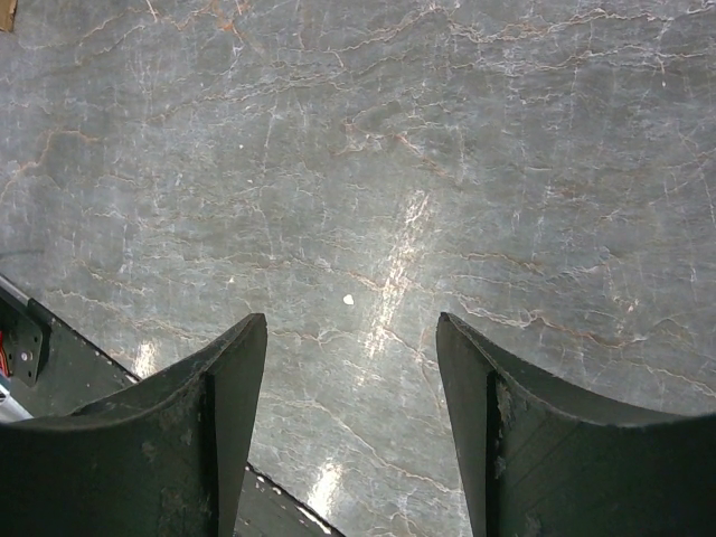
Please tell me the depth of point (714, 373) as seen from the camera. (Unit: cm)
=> Its depth is about 19.4 cm.
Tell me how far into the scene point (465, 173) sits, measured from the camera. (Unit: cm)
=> Around 24.0 cm.
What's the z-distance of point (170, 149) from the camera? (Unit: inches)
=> Around 13.6 in.
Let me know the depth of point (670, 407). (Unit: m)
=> 0.202 m or so.
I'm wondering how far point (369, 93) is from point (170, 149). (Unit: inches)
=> Approximately 6.9 in.
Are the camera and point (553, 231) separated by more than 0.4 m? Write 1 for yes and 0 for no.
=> 0
